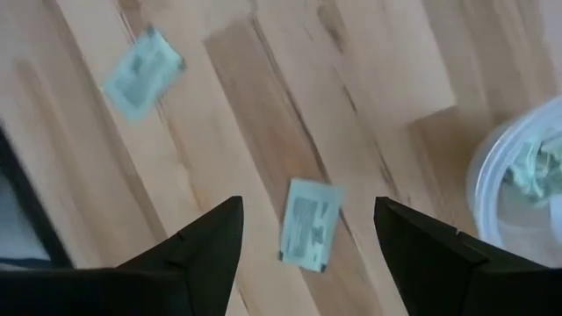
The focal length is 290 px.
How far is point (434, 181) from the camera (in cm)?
17.1
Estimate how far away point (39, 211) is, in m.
0.228
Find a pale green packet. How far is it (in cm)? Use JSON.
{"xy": [314, 200], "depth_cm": 18.5}
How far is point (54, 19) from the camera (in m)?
0.204
